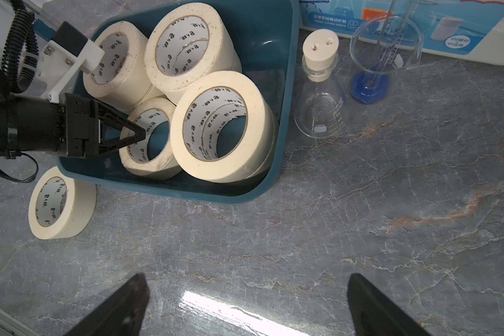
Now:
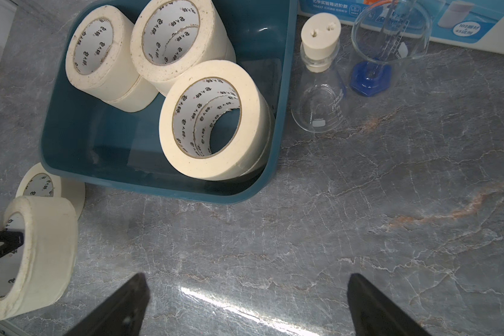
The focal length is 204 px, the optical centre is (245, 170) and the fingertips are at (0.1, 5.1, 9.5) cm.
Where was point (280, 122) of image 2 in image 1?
[284, 129]
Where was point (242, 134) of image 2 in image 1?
[248, 139]
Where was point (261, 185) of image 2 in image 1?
[266, 187]
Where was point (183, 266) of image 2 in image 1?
[190, 266]
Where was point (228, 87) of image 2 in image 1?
[235, 96]
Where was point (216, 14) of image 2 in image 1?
[224, 29]
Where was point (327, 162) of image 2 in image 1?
[329, 166]
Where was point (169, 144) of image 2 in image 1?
[180, 148]
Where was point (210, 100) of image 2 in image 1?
[217, 108]
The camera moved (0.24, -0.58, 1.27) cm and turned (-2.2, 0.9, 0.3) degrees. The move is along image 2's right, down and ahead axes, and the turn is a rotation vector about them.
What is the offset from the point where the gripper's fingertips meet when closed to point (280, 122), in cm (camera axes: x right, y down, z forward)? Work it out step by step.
Match in image 1: (284, 129)
Lens distortion: small
With the camera's turn undone = (284, 129) rotated by (2.2, -0.9, -0.3) degrees = (281, 121)
Disparity in x = 281 - 280 = 1 px, too small to triangulate
Depth by eye ≈ 18.7 cm
Right of the camera ≈ 3.3 cm
Down from the camera ≈ -4.0 cm
From the fingertips = (right, down, depth) - fingertips = (3.3, -4.0, 18.7) - (0.1, 5.1, 9.5) = (3.2, -9.1, 9.2) cm
Is that point where the fingertips would close? no
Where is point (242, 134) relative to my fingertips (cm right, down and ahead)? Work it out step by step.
Match in image 1: (248, 139)
Lens distortion: small
With the camera's turn undone = (248, 139) rotated by (2.2, -0.9, -0.3) degrees = (245, 131)
Disparity in x = 245 - 242 = 3 px, too small to triangulate
Depth by eye ≈ 19.1 cm
Right of the camera ≈ -0.2 cm
Down from the camera ≈ -3.1 cm
From the fingertips = (right, down, depth) - fingertips = (-0.2, -3.1, 19.1) - (0.1, 5.1, 9.5) = (-0.3, -8.2, 9.6) cm
Is that point where the fingertips would close? no
